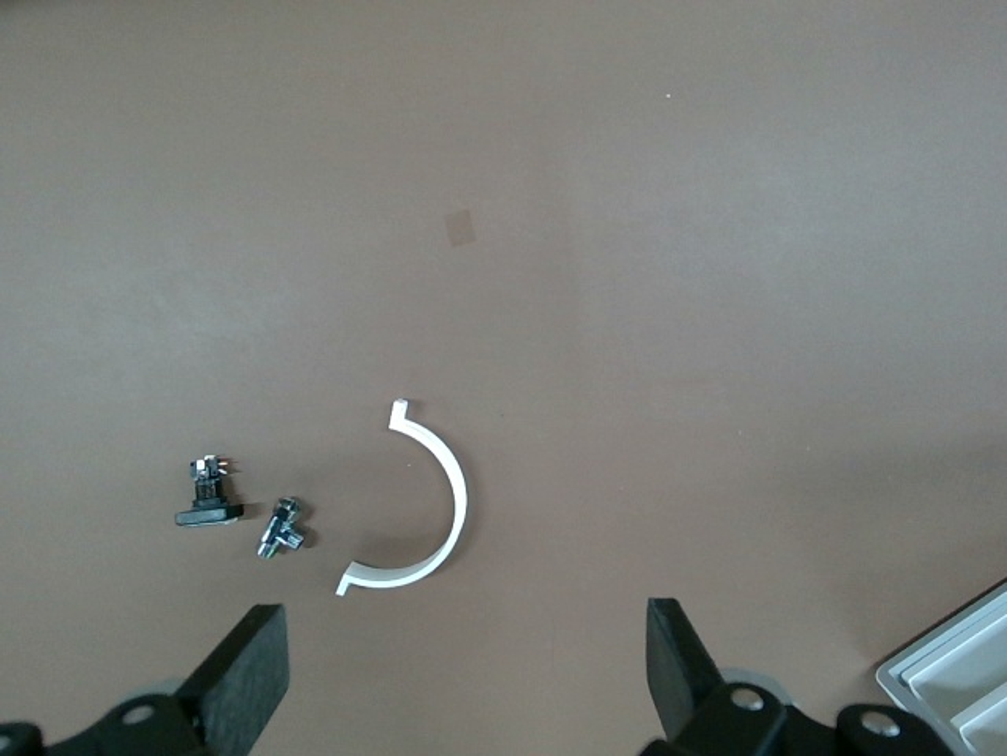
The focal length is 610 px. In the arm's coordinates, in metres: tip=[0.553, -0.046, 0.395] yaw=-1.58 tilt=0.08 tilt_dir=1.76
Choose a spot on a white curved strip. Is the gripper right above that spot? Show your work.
White curved strip: at (362, 575)
Spot straight below the gripper: (530, 407)
Offset right in the image ≈ -0.161 m
Offset up in the image ≈ -0.156 m
Image right, in the arm's axes = (cos(yaw), sin(yaw)) = (cos(-1.58), sin(-1.58)) = (-0.009, -1.000)
Image up, in the arm's axes = (-sin(yaw), cos(yaw)) = (1.000, -0.009)
Move = offset right × image right + offset up × image up = -0.161 × (-0.009, -1.000) + (-0.156) × (1.000, -0.009) = (-0.155, 0.162) m
New position = tip + move = (0.553, -0.046) + (-0.155, 0.162) = (0.398, 0.116) m
Length of the move = √((-0.155)² + 0.162²) = 0.224 m
Lined up (within 0.02 m)? 0.224 ≥ 0.02, so no
